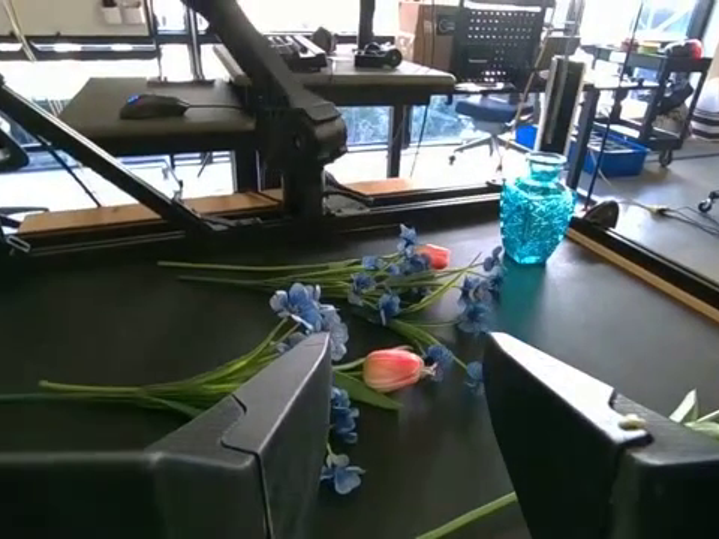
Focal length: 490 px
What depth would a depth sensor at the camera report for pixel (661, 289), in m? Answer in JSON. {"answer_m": 0.569}
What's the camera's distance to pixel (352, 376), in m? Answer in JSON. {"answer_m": 0.397}
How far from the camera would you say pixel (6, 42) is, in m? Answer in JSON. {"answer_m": 2.738}
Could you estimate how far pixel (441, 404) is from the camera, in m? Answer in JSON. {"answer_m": 0.391}
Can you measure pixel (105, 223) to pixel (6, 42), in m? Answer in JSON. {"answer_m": 2.926}
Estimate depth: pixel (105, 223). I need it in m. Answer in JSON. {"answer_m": 0.636}
